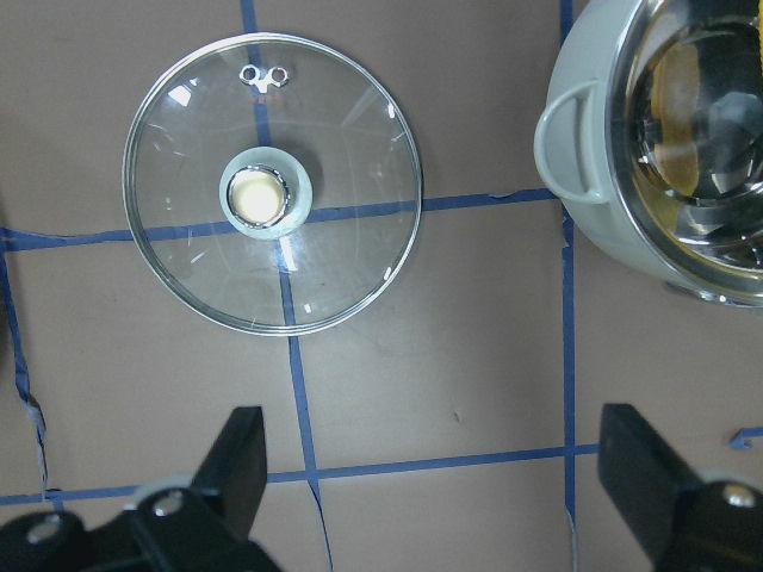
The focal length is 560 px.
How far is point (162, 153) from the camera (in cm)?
43.9
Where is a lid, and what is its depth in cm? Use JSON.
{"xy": [271, 172], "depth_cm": 39.0}
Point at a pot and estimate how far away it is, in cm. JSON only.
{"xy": [650, 130], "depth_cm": 40.5}
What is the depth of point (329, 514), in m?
0.52
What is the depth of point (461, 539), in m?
0.53
